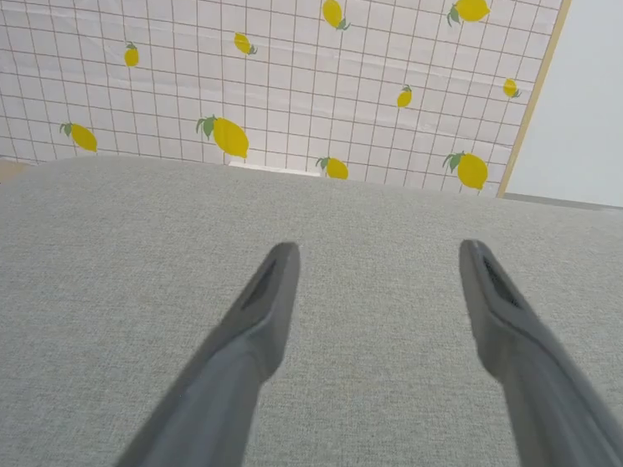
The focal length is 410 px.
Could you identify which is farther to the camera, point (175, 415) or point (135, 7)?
point (135, 7)

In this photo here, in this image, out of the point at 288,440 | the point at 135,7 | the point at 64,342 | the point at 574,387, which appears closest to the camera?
the point at 574,387

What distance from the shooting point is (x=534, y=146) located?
3.590 ft

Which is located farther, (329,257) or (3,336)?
(329,257)

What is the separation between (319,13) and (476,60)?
0.348 metres

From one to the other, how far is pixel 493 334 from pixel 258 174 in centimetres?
41.7

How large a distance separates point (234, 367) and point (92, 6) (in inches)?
39.77

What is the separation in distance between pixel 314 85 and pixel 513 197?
27.36 inches

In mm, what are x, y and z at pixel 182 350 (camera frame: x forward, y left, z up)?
(248, 74, -68)

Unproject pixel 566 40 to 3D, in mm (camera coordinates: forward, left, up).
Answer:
(941, -639, 489)

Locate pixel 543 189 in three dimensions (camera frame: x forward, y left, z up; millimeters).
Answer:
(1168, -705, 135)

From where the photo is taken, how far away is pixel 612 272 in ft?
1.137

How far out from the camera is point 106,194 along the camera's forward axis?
0.404 meters

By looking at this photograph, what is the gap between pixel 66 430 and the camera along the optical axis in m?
0.208

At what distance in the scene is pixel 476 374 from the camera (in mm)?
243

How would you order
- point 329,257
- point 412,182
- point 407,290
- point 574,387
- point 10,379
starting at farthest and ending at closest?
point 412,182 > point 329,257 > point 407,290 > point 10,379 > point 574,387

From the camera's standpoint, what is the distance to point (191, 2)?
0.837 meters

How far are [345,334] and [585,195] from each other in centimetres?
123.9

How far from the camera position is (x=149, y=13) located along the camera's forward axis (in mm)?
854

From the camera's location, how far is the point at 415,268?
1.073 ft

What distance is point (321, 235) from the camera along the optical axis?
359mm

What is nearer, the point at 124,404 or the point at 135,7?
the point at 124,404

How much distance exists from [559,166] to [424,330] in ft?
3.649
